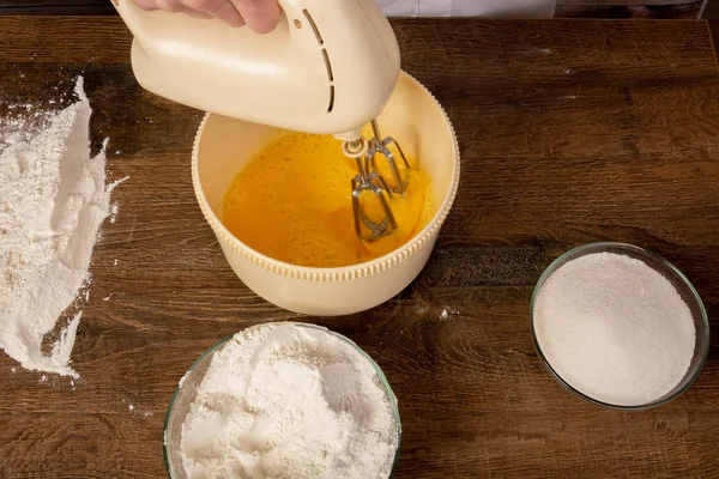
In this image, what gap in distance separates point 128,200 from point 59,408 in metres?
0.24

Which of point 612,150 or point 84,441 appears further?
point 612,150

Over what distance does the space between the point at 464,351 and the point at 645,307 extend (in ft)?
0.61

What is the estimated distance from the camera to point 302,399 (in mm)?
676

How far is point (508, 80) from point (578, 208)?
0.61ft

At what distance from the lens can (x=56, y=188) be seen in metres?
0.84

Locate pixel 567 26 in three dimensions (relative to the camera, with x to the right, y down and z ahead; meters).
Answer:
(0.26, -0.27, 0.94)

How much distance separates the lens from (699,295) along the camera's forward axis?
80 centimetres

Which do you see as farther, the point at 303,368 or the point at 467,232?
the point at 467,232

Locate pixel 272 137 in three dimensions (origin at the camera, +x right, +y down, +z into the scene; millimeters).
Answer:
(-99, -117, 846)

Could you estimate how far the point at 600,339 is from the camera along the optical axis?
28.7 inches

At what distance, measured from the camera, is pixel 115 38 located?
0.93 m

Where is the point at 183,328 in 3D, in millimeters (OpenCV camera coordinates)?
(-186, 95, 789)

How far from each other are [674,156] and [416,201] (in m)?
0.32

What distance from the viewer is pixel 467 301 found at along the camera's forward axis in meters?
0.80

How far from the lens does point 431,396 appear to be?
2.49 feet

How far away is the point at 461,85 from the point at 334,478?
500 millimetres

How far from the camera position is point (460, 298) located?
80 cm

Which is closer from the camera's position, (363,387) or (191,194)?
(363,387)

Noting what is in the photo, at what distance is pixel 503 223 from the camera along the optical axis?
84 centimetres

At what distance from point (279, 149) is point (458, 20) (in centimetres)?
29
